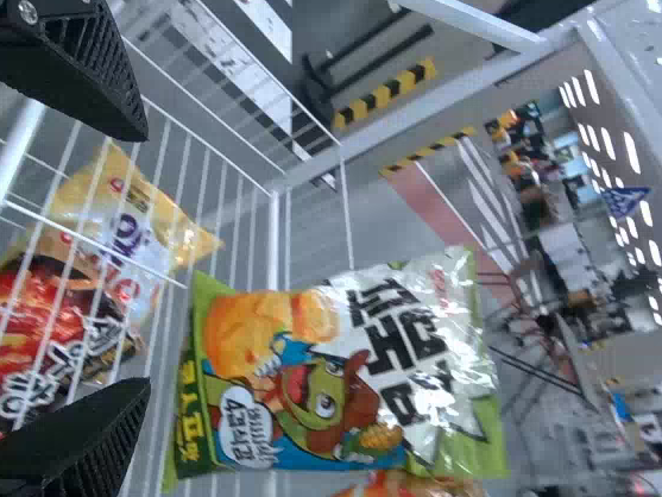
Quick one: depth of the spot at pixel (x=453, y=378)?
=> 29.3cm
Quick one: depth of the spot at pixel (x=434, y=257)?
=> 36.1cm
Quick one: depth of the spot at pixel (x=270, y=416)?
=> 29.0cm
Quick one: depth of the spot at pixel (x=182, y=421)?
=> 30.3cm
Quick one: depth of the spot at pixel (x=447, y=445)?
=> 27.8cm
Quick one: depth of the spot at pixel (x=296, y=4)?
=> 330.9cm
